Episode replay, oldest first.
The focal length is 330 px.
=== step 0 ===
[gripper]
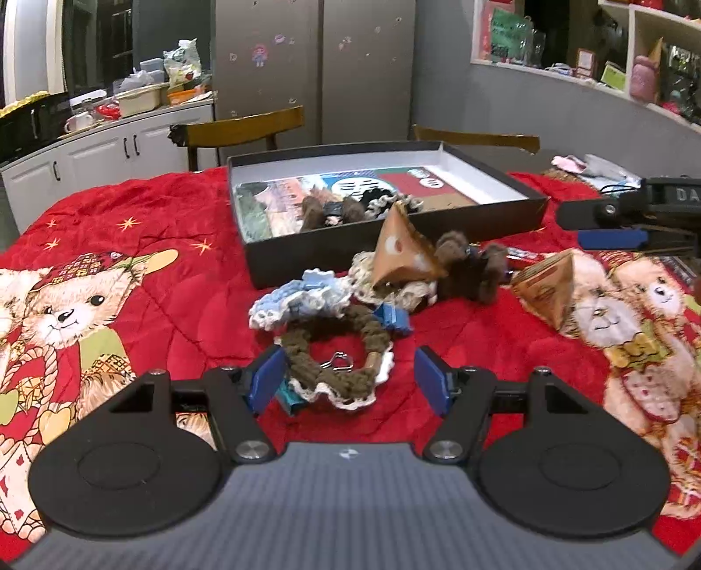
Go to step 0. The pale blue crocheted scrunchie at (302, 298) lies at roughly 7.0 in from the camera.
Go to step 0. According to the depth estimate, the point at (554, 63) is 34.7 in from the camera.
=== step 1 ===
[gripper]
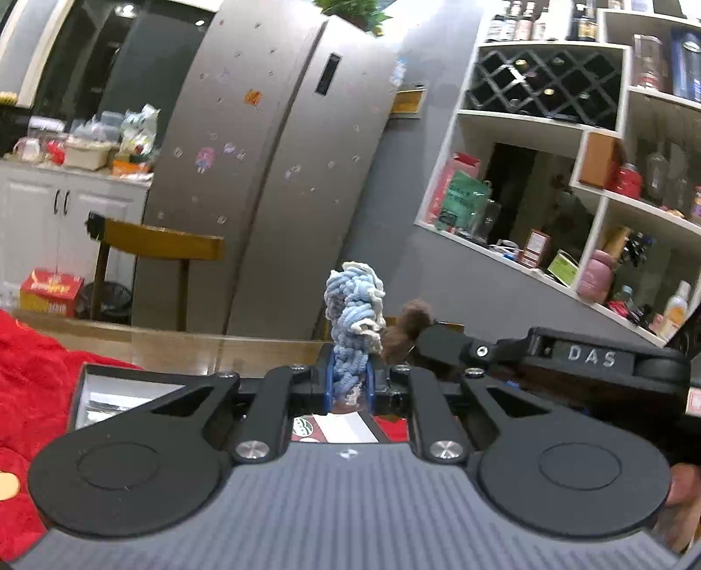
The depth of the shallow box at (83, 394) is 8.9 in.
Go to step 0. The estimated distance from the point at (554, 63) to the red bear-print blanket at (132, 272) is 56.2 in.
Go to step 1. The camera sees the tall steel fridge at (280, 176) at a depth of 49.9 in.
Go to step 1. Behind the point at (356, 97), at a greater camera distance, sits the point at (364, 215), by 10.7 in.
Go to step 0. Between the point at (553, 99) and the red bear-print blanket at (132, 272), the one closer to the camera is the red bear-print blanket at (132, 272).
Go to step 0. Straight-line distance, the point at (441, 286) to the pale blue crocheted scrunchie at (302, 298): 4.0 in.
